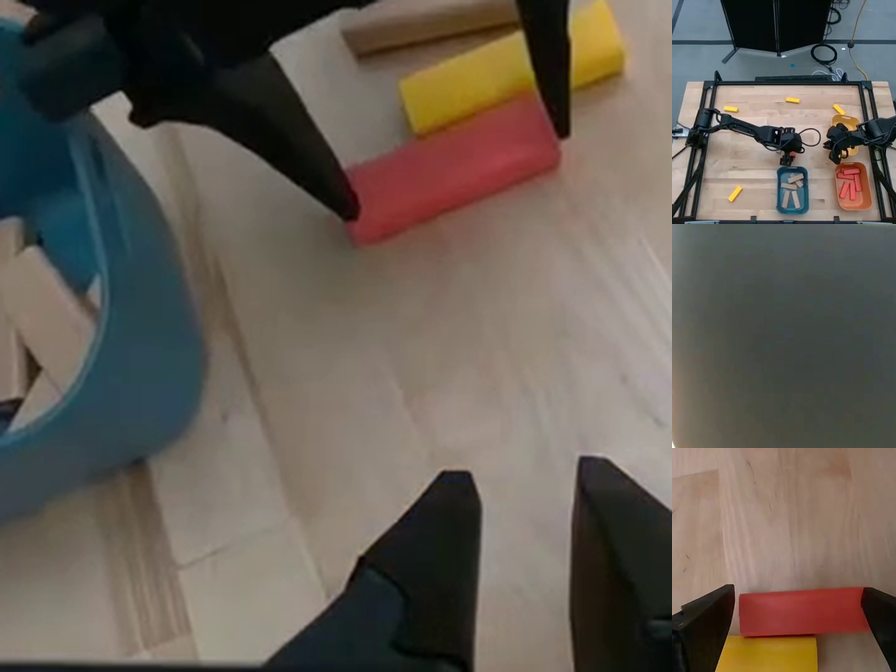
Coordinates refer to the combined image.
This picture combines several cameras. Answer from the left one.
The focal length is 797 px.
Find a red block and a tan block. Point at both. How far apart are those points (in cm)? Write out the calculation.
Red block: pixel (450, 168), depth ~ 26.7 cm
Tan block: pixel (435, 23), depth ~ 29.2 cm
Offset in the image plane ~ 6.0 cm
Depth offset = 29.2 - 26.7 = 2.5 cm
Distance = sqrt(offset in the image plane**2 + depth offset**2) = sqrt(6.0**2 + 2.5**2) = 6.5 cm
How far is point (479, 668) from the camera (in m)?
0.233
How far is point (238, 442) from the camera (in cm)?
27.3
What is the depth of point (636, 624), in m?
0.068
